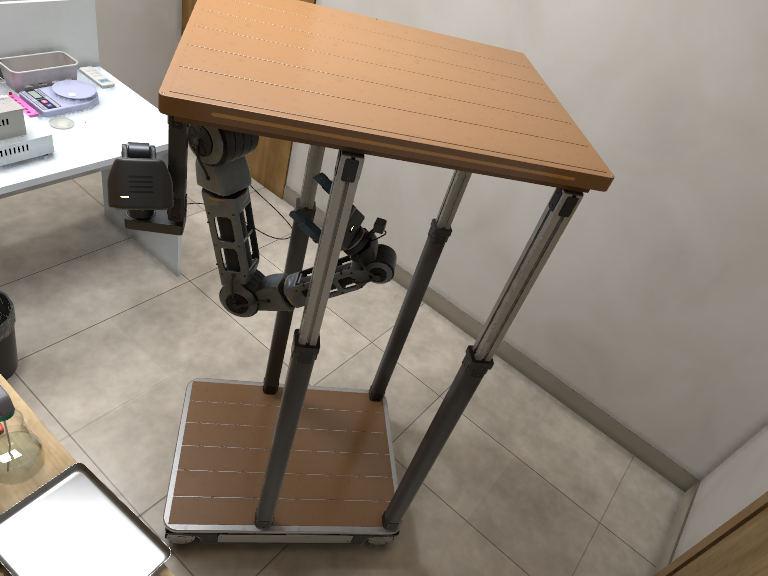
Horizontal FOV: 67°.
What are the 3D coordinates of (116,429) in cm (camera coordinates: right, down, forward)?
(-95.2, 50.3, 204.5)

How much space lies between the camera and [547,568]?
2.067m

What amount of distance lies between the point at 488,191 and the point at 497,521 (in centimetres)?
133.6

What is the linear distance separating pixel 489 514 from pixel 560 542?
0.283 meters

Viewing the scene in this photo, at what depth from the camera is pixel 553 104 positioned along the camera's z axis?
3.936ft

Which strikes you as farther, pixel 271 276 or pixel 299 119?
pixel 271 276

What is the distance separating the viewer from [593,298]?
2388 millimetres

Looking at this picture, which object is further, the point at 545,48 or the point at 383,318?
the point at 383,318

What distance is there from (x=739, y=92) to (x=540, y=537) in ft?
5.477

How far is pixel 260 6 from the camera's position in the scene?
119.5 cm

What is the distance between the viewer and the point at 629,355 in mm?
2392

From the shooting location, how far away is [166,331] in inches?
95.37

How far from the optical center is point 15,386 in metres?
2.069

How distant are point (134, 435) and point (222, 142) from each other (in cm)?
135.7

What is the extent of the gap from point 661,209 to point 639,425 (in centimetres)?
98.1

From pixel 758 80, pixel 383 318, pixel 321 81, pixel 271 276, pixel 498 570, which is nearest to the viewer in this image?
pixel 321 81

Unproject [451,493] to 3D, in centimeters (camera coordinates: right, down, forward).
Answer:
(25.8, 78.4, 219.4)

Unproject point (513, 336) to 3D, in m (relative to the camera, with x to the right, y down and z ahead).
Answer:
(0.613, 0.230, 2.723)

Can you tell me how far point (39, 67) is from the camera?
7.208 feet

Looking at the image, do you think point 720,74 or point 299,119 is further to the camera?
point 720,74

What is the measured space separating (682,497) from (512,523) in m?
0.847

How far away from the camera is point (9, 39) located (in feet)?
6.837

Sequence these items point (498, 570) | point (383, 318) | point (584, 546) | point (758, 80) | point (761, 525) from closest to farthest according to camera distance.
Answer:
point (761, 525) → point (758, 80) → point (498, 570) → point (584, 546) → point (383, 318)
